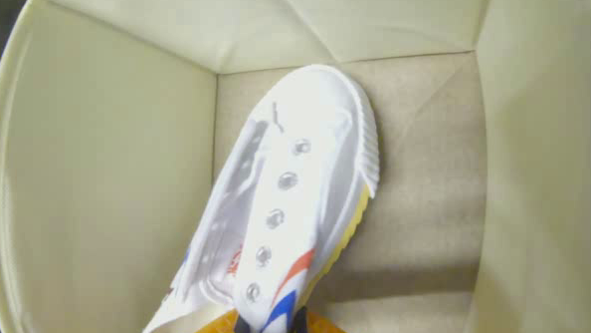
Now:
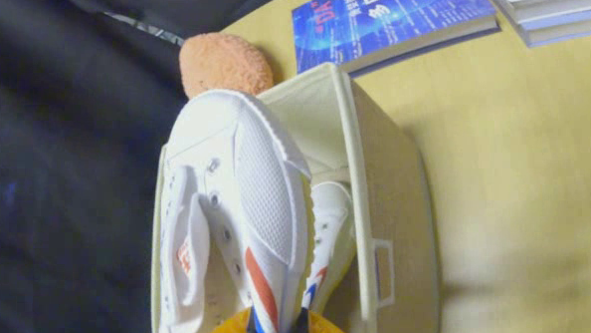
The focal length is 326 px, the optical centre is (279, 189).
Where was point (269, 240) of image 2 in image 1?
moved
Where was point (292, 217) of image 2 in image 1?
moved
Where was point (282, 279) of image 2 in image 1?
moved
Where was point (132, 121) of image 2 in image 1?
hidden
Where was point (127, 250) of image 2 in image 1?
hidden
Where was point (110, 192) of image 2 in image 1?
hidden
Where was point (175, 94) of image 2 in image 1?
out of view
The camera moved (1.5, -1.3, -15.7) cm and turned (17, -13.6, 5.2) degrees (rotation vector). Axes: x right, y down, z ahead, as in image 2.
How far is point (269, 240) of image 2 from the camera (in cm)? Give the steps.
Match in image 1: it moved, so can't triangulate
Depth by eye ≈ 11.7 cm
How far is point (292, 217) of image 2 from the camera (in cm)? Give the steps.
Match in image 1: it moved, so can't triangulate
Depth by eye ≈ 11.9 cm
